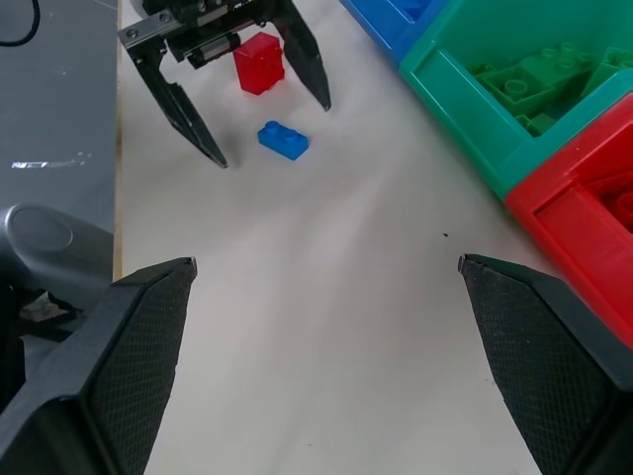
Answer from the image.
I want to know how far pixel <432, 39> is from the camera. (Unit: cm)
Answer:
23.5 centimeters
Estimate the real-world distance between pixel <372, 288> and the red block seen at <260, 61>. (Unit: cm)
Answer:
18.3 centimeters
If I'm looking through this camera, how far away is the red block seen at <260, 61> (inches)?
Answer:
11.0 inches
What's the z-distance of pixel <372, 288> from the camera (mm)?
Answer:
205 millimeters
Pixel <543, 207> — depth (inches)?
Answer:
7.0 inches
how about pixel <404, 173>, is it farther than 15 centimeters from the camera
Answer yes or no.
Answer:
yes
